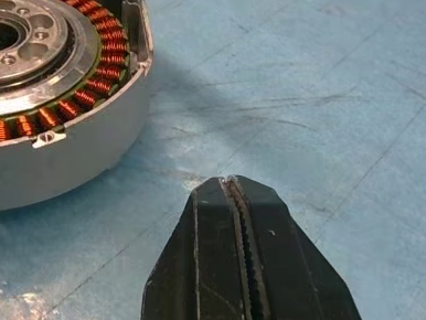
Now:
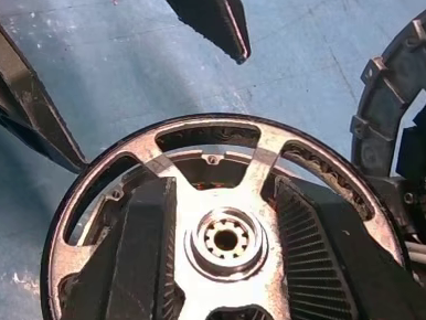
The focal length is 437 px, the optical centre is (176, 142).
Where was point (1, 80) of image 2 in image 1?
out of view
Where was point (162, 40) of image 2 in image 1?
out of view
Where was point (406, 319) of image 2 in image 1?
on the gripper
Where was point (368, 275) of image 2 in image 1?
on the gripper
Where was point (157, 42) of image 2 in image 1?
out of view
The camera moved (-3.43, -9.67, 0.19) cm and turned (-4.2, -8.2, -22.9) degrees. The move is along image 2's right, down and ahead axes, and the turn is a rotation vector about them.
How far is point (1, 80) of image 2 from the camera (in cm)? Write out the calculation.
Same point in image 1: out of view, so can't triangulate
Depth ≈ 10.6 cm
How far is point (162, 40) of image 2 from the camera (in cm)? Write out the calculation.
Same point in image 1: out of view, so can't triangulate
Depth ≈ 21.4 cm
